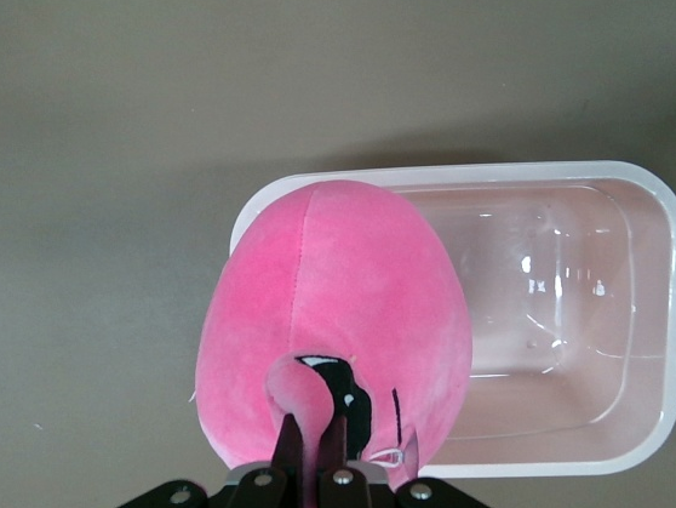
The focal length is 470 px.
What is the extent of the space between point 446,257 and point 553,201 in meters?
0.259

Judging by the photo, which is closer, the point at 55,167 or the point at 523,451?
the point at 523,451

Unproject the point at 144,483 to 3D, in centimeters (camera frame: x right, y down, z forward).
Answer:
(-22.5, 26.7, 53.7)

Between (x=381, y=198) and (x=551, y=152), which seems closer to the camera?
(x=381, y=198)

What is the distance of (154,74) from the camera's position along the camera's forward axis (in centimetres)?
48.4

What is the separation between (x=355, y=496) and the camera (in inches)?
4.22

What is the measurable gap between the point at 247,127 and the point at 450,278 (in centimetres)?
31.7

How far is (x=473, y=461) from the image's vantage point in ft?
1.160

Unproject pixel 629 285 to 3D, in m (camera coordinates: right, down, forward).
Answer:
(0.254, 0.027, 0.400)

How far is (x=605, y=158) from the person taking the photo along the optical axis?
0.459 meters

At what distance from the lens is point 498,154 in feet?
1.531

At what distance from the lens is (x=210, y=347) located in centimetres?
22.3

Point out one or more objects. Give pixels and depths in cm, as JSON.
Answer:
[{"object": "tub", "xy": [632, 341], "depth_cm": 39.3}, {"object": "toy", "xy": [331, 304], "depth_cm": 21.1}]

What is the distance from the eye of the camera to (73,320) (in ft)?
1.709

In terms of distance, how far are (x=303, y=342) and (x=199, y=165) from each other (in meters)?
0.341

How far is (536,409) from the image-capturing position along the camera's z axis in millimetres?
433

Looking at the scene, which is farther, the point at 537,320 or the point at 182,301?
the point at 182,301

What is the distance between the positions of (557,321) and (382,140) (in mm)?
257
